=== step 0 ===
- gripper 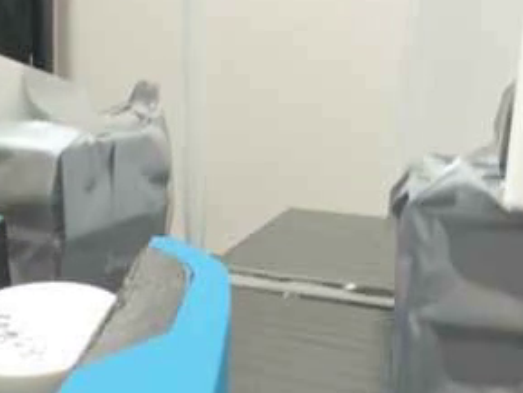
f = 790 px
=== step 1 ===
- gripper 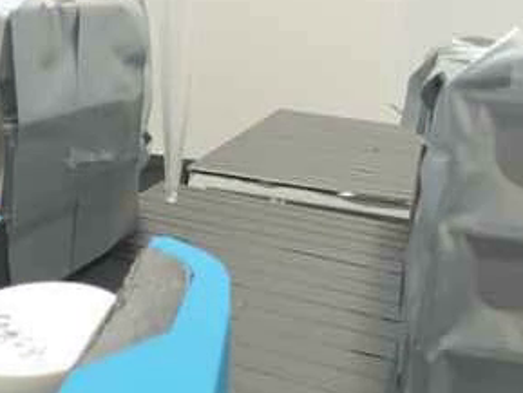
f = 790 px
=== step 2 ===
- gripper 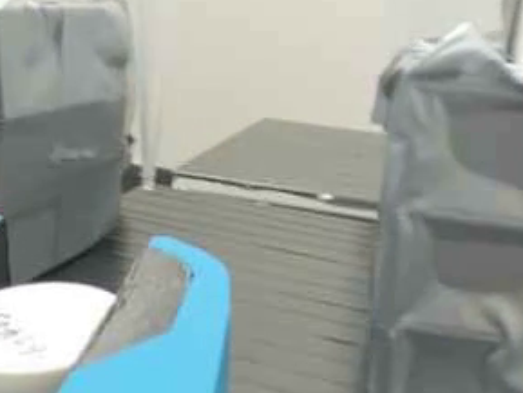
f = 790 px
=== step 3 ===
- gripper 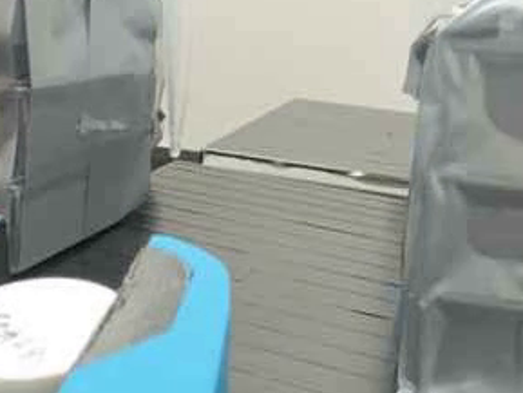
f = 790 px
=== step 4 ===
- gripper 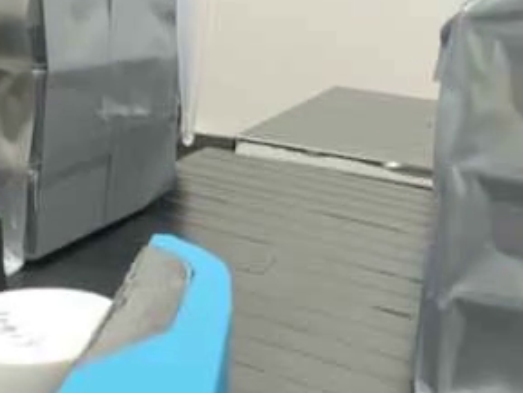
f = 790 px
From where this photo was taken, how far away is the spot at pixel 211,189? Approx. 40.3 cm.
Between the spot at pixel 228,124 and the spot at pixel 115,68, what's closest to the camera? The spot at pixel 115,68.
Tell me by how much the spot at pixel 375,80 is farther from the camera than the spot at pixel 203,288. Approx. 106.9 cm.
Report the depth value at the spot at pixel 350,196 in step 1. Approx. 48.0 cm.
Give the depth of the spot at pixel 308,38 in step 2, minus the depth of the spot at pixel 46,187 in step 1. 88.3 cm.
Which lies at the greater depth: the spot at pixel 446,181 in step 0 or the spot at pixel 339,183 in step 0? The spot at pixel 339,183 in step 0.
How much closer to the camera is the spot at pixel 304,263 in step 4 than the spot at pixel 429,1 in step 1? 21.1 cm.
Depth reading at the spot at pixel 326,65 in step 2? Approx. 118.6 cm.
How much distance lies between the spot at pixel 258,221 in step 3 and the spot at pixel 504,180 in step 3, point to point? Approx. 18.7 cm.
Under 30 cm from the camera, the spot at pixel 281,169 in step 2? No.
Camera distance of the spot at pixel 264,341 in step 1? Approx. 29.4 cm.
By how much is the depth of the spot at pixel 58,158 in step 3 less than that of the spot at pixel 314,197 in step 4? 8.5 cm.
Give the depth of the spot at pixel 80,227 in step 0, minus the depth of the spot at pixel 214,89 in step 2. -91.1 cm.
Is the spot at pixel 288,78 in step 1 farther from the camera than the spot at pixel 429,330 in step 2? Yes.
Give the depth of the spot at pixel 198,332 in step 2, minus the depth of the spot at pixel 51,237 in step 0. -23.0 cm.
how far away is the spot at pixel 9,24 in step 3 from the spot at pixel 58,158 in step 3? Approx. 5.7 cm.
